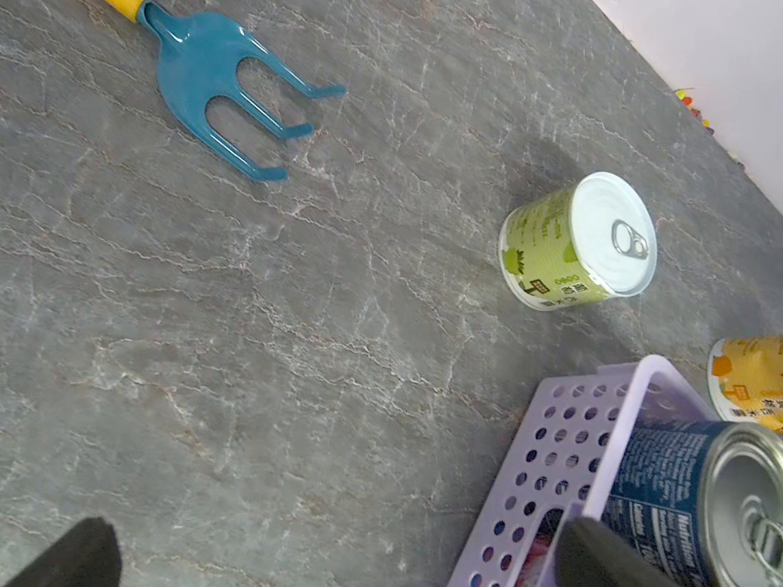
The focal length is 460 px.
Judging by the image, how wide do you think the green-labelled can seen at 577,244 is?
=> Approx. 6.8 centimeters.
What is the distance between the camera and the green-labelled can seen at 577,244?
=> Approx. 27.5 centimeters.
